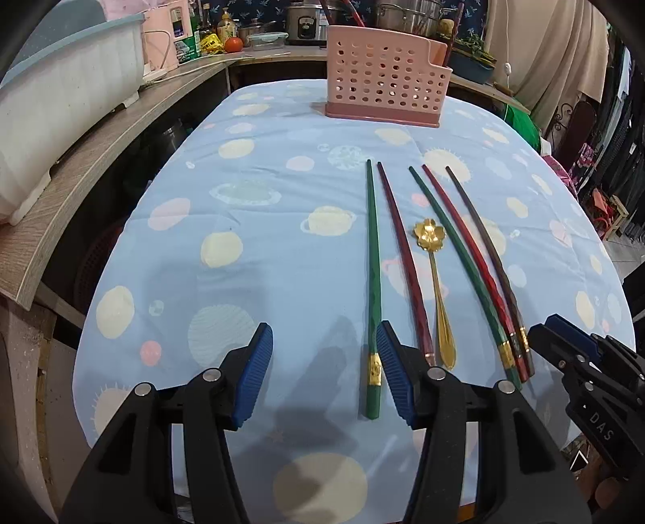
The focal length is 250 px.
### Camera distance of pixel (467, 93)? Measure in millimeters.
658 millimeters

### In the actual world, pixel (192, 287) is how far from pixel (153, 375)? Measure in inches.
2.8 inches

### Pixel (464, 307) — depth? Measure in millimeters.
158 millimeters

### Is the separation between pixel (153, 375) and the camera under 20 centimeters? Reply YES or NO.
YES

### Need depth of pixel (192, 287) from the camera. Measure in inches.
6.4 inches

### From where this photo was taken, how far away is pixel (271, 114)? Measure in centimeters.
32.8 centimeters

